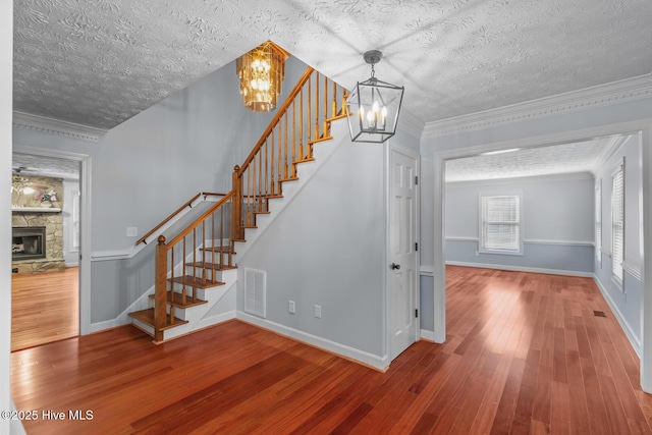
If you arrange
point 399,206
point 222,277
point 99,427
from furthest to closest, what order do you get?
point 222,277, point 399,206, point 99,427

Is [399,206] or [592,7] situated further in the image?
[399,206]

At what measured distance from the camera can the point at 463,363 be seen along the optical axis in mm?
2889

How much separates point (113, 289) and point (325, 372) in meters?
2.90

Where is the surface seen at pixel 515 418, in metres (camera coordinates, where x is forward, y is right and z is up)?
(2.11, 1.32, -1.39)

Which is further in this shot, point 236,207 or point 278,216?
point 236,207

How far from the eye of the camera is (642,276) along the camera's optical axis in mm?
2404

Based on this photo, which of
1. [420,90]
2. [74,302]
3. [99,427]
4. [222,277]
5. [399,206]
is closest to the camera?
[99,427]

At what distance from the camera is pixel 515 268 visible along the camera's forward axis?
7816 millimetres

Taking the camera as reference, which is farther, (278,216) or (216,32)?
(278,216)

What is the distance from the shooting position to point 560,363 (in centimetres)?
288

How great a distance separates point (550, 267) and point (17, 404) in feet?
30.4

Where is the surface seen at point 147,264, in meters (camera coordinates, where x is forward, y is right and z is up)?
(4.13, -2.43, -0.64)

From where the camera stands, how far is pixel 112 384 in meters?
2.45

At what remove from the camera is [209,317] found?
12.3 ft

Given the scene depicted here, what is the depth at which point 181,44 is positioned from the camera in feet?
5.91

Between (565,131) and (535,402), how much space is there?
2.23 meters

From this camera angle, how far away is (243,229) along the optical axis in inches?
165

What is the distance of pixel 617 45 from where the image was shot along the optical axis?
73.6 inches

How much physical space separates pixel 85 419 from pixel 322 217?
2.37 metres

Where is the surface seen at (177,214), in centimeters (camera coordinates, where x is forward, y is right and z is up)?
(443, -216, 4)

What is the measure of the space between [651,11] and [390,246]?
2.13 meters

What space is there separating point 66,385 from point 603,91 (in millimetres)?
4903
